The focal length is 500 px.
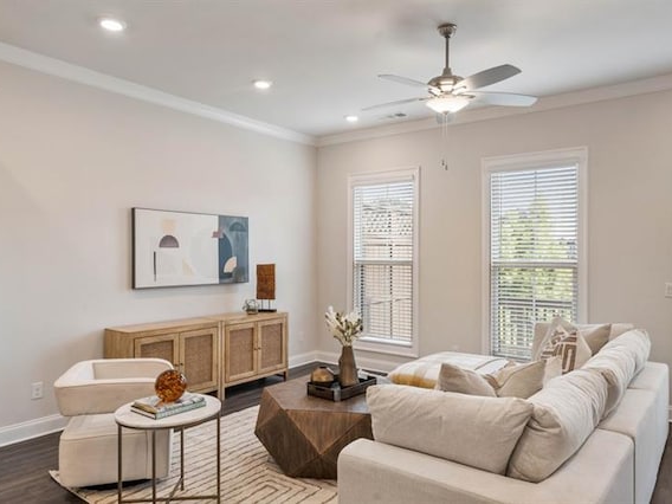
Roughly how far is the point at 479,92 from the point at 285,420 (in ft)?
8.13

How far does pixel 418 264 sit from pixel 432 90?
277 centimetres

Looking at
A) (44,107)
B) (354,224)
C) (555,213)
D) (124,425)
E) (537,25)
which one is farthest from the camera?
(354,224)

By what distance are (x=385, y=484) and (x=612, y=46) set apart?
3.48 metres

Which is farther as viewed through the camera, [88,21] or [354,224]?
[354,224]

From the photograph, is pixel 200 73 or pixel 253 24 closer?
pixel 253 24

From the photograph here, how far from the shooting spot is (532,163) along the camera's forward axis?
4.88 m

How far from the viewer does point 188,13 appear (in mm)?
3200

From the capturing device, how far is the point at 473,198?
5.29 metres

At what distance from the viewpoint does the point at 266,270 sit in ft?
18.0

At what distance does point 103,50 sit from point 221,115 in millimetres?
1659

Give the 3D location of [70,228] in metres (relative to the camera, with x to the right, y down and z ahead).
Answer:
(-2.18, -0.19, 4.16)

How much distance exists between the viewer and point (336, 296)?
6.46 m

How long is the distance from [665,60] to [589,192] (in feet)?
3.98

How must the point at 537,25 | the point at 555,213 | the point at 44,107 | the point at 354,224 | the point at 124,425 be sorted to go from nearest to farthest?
the point at 124,425 → the point at 537,25 → the point at 44,107 → the point at 555,213 → the point at 354,224

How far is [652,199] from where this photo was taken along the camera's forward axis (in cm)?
425

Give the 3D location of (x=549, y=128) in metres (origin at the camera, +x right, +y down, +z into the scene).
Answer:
(2.09, -1.21, 4.80)

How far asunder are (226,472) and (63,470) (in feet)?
3.06

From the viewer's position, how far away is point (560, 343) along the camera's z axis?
343 centimetres

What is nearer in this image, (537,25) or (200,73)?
(537,25)

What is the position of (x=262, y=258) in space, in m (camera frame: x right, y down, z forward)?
(-0.87, 0.08, 5.90)

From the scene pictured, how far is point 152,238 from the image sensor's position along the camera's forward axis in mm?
4701

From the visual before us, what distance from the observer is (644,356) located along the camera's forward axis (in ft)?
10.7
